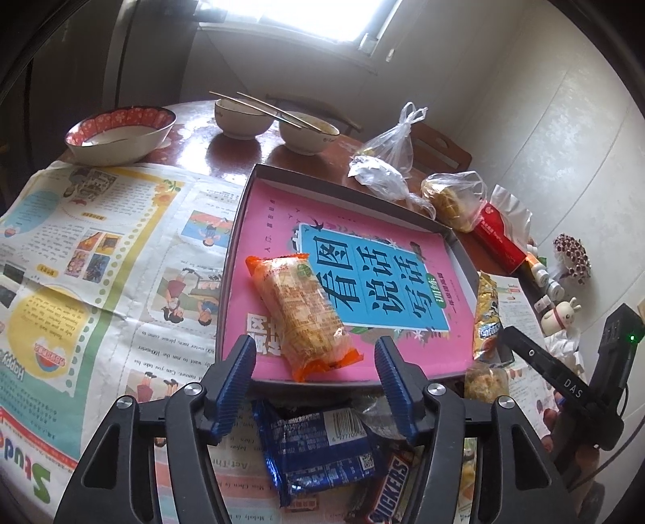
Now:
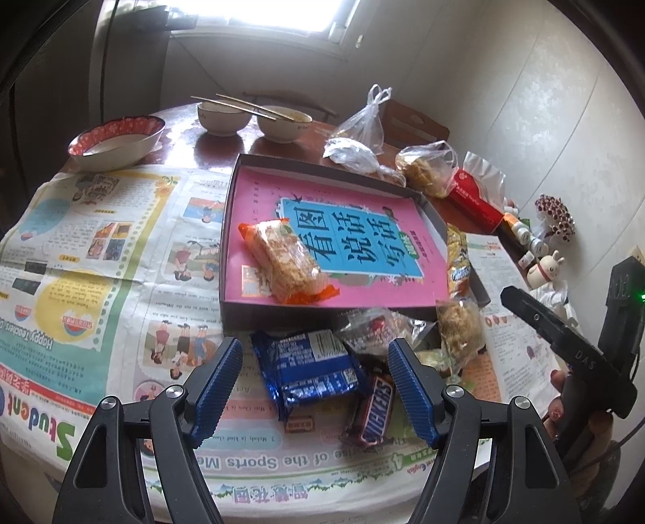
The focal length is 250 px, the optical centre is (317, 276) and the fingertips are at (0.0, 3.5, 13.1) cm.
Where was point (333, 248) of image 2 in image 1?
[356, 293]
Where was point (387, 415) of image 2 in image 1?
[399, 497]
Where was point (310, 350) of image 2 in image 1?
[324, 432]
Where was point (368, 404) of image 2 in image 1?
[381, 486]
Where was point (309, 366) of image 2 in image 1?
[321, 451]
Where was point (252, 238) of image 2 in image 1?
[262, 277]
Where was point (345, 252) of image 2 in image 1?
[369, 300]
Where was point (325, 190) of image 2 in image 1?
[350, 217]
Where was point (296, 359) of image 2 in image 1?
[307, 443]
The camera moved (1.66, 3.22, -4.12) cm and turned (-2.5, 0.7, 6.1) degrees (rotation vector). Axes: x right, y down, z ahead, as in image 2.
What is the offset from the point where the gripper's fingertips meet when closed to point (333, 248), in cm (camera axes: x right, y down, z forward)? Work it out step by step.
Match in image 1: (356, 293)
Lens distortion: small
With the camera's turn undone = (356, 293) rotated by (2.5, -0.7, -6.1) degrees = (354, 278)
Disparity in y = 278 − 248 = 30 px
Pixels from centre = 278 − 276 = 2 px
Depth = (focal length × move down − pixels from centre × move ahead) ÷ disparity = (250 × 3.22 − 2 × (-4.12)) ÷ 30 = (805 − (-8.24)) ÷ 30 = 813.24 ÷ 30 = 27.1 cm
Right of the camera = (x − centre x) × depth ÷ focal length = (333 − 317) × 27.1 ÷ 250 = 1.7 cm
Down from the camera = (y − centre y) × depth ÷ focal length = (248 − 276) × 27.1 ÷ 250 = -3.0 cm
From the fingertips = (right, down, depth) − fingertips = (1.7, -3.0, 27.1) − (0.0, 3.5, 13.1) = (1.7, -6.5, 14.0) cm
Would closing now pinch that exact spot? no
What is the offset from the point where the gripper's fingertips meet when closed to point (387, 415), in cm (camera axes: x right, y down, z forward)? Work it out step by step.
Match in image 1: (399, 497)
Lens distortion: too large to triangulate
Estimated depth ≈ 15.7 cm
Right of the camera ≈ 5.1 cm
Down from the camera ≈ 10.2 cm
From the fingertips = (right, down, depth) − fingertips = (5.1, 10.2, 15.7) − (0.0, 3.5, 13.1) = (5.1, 6.7, 2.6) cm
Would closing now pinch that exact spot? no
